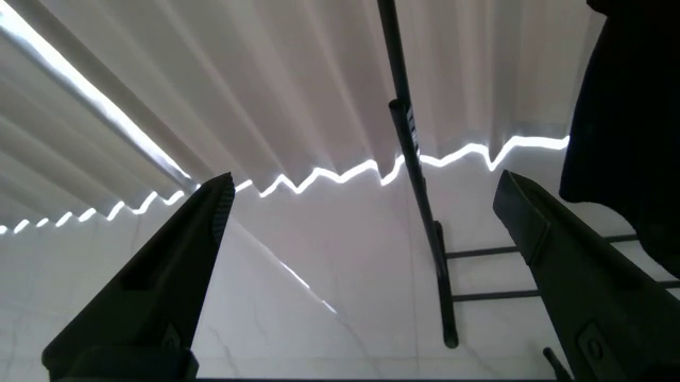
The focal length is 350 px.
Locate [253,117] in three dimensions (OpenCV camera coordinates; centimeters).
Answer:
(-28.7, -26.5, 120.7)

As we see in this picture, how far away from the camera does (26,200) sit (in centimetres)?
167.2

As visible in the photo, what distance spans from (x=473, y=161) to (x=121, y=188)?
1.531 metres

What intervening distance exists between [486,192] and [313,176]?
658mm

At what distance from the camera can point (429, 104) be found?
1153mm

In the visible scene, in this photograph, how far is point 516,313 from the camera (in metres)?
0.951

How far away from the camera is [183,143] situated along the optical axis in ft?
4.361

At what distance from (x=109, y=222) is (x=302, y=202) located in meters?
1.010

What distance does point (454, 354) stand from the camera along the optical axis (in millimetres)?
937

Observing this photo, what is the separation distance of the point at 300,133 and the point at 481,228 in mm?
716

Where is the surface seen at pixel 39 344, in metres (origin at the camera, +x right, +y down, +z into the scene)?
(-1.217, 0.627, 1.407)

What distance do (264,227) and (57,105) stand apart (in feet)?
2.709

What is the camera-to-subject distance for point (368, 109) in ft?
3.826

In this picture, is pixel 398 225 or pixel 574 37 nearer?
pixel 574 37

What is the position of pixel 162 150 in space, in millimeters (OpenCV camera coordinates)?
(-687, -169, 1360)

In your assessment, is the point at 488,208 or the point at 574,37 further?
the point at 488,208

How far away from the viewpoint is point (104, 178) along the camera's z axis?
1523 millimetres

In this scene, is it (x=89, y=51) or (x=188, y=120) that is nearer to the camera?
(x=89, y=51)

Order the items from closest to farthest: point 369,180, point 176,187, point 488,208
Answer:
point 488,208 < point 369,180 < point 176,187

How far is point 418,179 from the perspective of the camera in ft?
2.002

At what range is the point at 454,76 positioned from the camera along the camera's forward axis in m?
1.075

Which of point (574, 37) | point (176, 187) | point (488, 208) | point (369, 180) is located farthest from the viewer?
point (176, 187)

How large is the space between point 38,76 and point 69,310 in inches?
37.68
